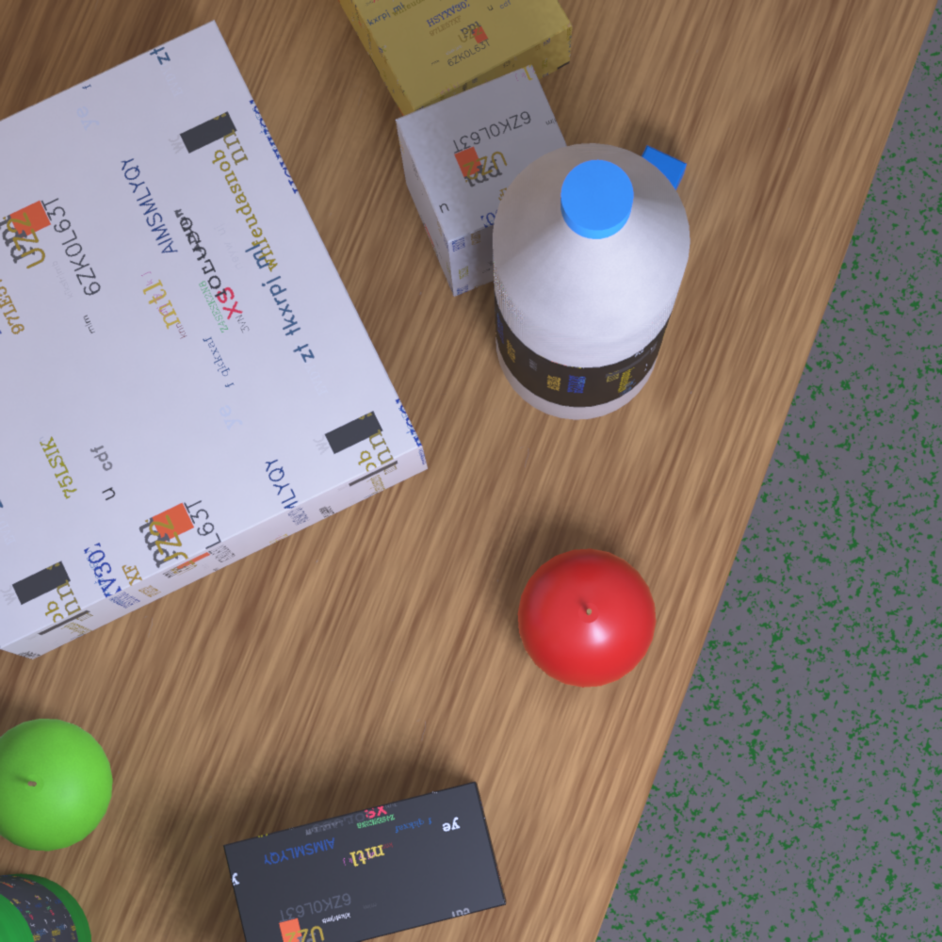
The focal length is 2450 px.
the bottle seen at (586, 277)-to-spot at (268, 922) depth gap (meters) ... 0.16
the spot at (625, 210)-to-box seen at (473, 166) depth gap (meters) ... 0.19
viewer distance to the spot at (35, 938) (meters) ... 1.14
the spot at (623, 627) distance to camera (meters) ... 1.24
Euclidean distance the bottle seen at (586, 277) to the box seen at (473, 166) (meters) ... 0.17
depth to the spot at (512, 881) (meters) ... 1.28
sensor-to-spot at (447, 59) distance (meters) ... 1.28
